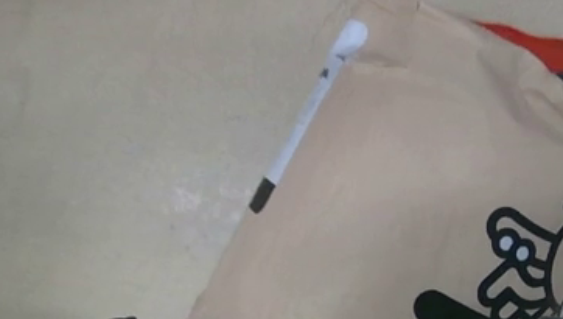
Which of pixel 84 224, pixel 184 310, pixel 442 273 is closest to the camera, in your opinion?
pixel 442 273

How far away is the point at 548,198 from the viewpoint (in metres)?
0.167

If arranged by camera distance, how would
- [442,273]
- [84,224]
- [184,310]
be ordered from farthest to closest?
1. [84,224]
2. [184,310]
3. [442,273]

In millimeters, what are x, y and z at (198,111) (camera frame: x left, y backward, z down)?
(38, -318, -22)

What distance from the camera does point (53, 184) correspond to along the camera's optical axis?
34.3 cm

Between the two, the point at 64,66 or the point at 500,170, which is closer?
the point at 500,170

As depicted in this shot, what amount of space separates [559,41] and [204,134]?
0.159m

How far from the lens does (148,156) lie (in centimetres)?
32.4

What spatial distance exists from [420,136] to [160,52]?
19.0 centimetres

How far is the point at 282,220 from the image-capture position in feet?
0.580

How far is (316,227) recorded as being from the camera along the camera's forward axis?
0.560ft

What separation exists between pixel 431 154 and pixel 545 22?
0.422 ft

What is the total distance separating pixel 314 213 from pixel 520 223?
0.171 ft

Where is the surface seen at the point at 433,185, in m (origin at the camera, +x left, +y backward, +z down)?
(-0.038, -0.167, 0.007)

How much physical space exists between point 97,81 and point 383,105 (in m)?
0.203

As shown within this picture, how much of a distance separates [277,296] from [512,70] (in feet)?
0.283

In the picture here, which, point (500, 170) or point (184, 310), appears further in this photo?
point (184, 310)

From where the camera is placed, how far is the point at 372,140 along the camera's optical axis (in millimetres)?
174

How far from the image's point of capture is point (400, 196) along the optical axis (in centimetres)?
16.7

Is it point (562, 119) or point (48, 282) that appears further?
point (48, 282)

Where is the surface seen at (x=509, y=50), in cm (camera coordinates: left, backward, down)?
(-6.3, -18.0, -3.0)

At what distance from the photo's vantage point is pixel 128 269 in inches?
12.58

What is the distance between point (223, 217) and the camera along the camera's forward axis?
1.001ft
